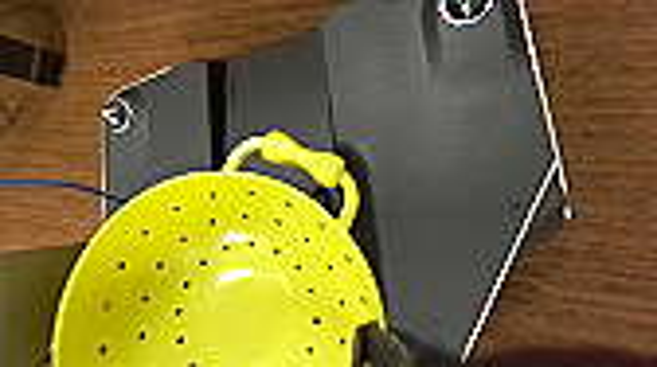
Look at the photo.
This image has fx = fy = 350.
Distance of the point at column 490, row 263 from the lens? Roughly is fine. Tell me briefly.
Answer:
Estimated at 348 mm.
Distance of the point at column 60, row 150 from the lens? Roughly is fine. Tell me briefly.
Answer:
Estimated at 955 mm.
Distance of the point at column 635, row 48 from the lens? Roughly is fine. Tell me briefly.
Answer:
Estimated at 448 mm.
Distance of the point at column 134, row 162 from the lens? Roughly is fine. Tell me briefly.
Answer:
Estimated at 567 mm.
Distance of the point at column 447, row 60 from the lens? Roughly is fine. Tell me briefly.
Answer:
Estimated at 397 mm.
